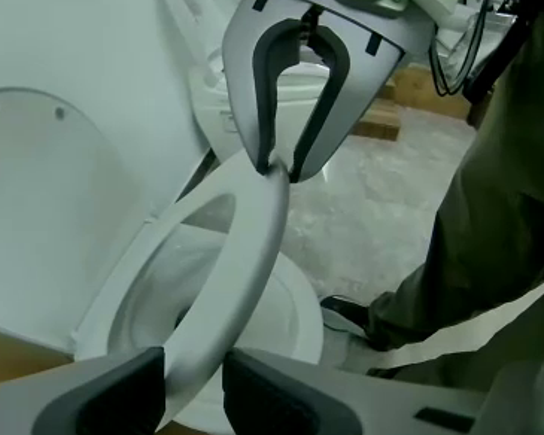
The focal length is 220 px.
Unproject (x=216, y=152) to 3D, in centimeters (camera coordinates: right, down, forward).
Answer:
(-26.7, -33.7, 111.9)

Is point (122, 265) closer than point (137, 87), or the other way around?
point (122, 265)

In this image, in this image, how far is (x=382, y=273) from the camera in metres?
0.86

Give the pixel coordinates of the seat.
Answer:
(231, 262)

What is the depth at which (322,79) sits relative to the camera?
0.84m

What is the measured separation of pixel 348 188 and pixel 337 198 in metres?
0.09

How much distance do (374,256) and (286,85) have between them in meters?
0.73

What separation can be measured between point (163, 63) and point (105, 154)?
2.101ft

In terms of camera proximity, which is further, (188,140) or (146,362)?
(188,140)

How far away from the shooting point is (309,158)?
14.8cm

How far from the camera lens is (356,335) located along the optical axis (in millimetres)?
704

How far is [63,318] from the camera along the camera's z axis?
0.863 ft

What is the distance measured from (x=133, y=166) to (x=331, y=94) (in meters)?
0.75

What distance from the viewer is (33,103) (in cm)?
19.6

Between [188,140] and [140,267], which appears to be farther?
[188,140]

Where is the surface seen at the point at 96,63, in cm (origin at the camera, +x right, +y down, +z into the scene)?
(-45.5, -47.0, 45.1)

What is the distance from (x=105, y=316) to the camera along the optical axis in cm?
32.1

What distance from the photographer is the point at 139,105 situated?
65.6 centimetres
